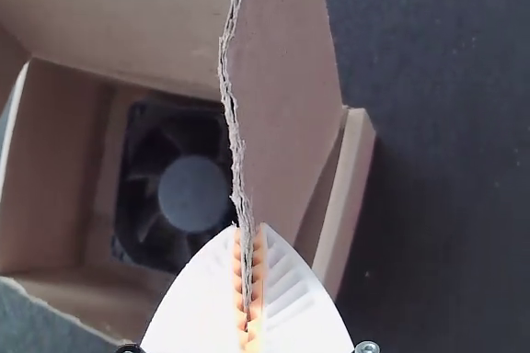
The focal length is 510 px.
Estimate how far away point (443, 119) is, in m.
0.263
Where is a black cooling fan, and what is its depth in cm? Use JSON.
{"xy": [175, 206], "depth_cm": 27.5}
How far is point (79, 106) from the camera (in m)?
0.294
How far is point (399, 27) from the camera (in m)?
0.275
